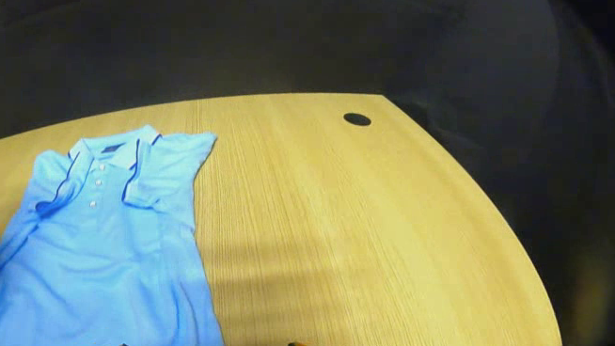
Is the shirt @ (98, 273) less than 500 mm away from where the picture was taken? yes
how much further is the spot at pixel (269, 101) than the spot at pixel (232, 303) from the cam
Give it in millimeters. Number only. 383
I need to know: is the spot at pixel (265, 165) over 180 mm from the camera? yes
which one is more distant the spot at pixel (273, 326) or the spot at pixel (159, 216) spot at pixel (159, 216)
